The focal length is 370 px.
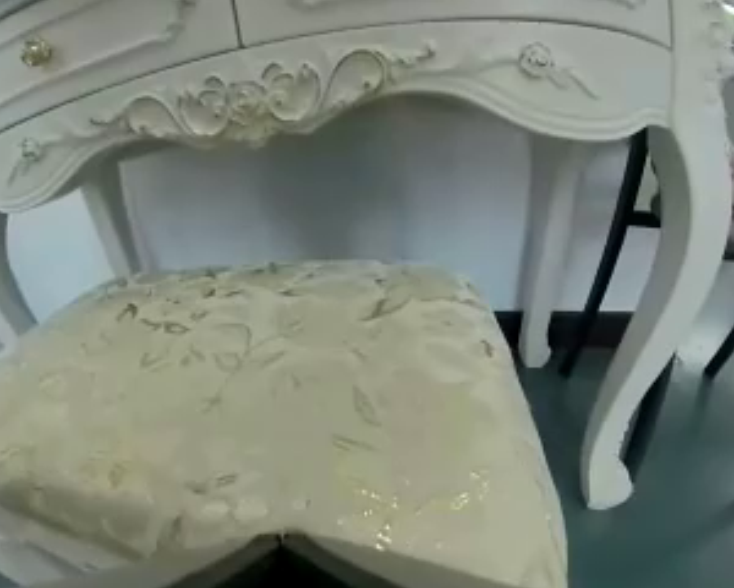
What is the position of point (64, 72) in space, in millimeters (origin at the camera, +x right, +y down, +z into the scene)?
(-291, -246, 278)

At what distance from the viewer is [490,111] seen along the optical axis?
31.4 cm

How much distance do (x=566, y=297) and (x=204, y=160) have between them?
0.90m

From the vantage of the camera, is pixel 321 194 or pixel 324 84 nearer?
pixel 324 84

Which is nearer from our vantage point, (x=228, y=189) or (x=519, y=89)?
(x=519, y=89)

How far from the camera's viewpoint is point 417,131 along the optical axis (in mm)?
729

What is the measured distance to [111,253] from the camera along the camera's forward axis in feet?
2.28

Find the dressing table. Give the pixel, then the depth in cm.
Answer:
(326, 8), 28.8 cm

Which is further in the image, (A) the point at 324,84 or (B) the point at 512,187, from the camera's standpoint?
(B) the point at 512,187

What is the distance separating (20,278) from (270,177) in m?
0.87

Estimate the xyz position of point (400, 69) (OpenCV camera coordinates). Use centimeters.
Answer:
(3.4, -19.0, 30.4)

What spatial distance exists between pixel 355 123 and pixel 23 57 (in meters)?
0.57

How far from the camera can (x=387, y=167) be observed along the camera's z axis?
763 mm

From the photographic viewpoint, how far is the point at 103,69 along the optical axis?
289 mm

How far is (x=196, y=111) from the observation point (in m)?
0.32

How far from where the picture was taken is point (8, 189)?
12.34 inches

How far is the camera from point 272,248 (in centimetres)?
84.0

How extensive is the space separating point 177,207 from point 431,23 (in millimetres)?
693
